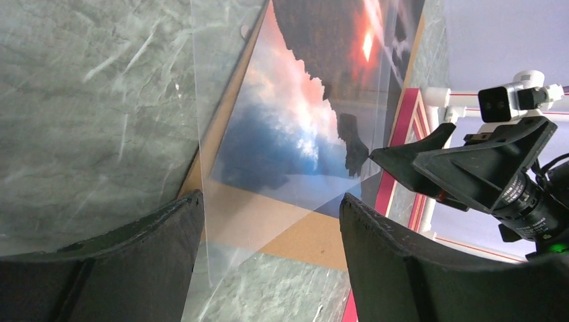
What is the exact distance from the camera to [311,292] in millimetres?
301

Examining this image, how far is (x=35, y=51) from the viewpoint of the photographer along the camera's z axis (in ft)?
0.306

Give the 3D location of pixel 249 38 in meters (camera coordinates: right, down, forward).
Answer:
(-0.020, -0.071, 0.164)

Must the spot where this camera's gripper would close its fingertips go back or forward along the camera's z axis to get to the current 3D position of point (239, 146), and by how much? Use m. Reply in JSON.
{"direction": "forward", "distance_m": 0.023}

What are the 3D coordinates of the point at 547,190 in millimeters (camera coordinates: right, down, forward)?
(284, 30, 309)

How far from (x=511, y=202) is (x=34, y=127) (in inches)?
15.26

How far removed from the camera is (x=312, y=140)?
24.0 cm

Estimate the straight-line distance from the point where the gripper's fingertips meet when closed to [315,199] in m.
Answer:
0.120

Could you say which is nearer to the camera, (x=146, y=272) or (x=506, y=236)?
(x=146, y=272)

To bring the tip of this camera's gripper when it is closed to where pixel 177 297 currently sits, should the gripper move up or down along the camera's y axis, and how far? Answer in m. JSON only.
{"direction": "down", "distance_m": 0.035}

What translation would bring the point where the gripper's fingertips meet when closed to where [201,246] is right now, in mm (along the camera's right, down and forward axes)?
(-41, 31, 17)

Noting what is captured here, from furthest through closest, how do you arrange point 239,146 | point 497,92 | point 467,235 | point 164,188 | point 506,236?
point 467,235
point 506,236
point 497,92
point 239,146
point 164,188

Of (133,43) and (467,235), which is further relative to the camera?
(467,235)

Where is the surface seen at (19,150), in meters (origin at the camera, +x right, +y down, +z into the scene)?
(-0.087, -0.004, 0.095)

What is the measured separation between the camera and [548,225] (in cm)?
31.0

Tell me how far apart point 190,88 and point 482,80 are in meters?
0.891

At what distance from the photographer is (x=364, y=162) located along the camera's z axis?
1.130 ft

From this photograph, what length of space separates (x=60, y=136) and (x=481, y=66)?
88.4 centimetres

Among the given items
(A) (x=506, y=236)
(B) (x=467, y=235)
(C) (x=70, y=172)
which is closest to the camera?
(C) (x=70, y=172)

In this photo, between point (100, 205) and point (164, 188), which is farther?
point (164, 188)

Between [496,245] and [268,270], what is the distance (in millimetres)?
806

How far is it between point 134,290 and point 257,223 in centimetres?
12.6

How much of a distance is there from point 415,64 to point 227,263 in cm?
45.7

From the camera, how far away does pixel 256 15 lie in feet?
0.544

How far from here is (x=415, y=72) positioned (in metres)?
0.489

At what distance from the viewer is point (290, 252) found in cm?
24.5

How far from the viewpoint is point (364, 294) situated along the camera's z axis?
0.334 feet
